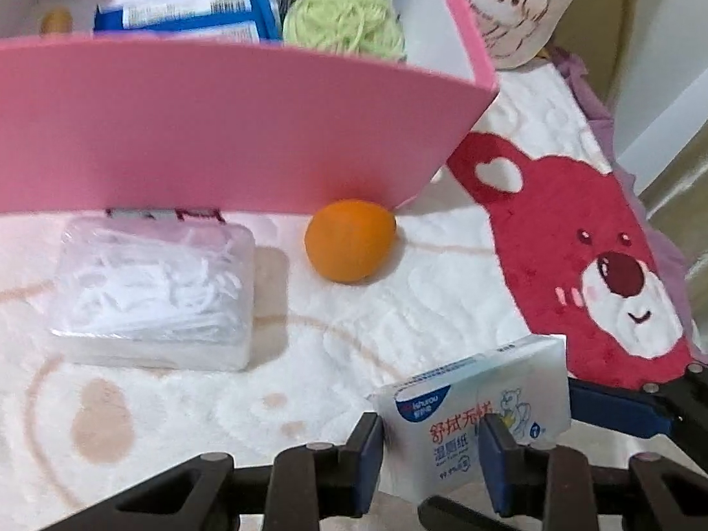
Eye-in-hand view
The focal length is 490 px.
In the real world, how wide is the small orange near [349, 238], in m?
around 0.04 meters
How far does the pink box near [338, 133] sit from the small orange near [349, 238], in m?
around 0.05 meters
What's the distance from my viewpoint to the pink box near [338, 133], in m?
around 0.20 meters
